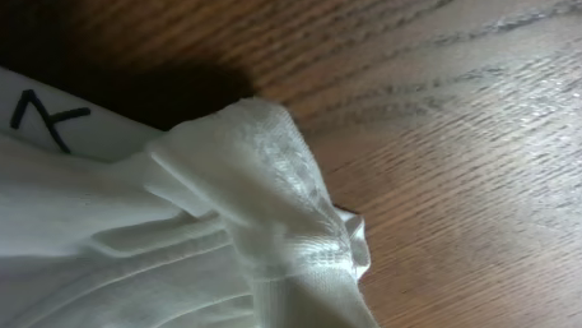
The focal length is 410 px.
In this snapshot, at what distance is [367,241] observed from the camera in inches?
4.84

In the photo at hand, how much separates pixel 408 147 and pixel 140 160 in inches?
2.59

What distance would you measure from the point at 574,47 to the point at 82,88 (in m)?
0.12

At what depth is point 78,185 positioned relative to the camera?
9.9 centimetres

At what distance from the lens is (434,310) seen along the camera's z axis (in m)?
0.14

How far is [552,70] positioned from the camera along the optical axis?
0.315ft

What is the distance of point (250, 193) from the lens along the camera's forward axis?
0.09m

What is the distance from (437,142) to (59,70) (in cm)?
9.0

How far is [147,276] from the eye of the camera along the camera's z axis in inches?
4.45

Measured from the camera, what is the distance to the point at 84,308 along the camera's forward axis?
0.11 metres

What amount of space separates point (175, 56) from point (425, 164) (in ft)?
0.22

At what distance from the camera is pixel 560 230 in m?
0.12

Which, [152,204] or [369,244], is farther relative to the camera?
[369,244]

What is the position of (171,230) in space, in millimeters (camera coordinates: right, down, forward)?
(-30, 17, 108)

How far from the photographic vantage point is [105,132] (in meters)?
0.10

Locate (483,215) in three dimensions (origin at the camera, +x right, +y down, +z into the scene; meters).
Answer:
(0.058, 0.015, 0.119)

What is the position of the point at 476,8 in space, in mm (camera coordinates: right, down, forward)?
(41, -34, 88)

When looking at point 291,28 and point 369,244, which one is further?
point 369,244

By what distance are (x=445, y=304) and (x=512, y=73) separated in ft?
0.28

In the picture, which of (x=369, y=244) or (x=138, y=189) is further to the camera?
(x=369, y=244)
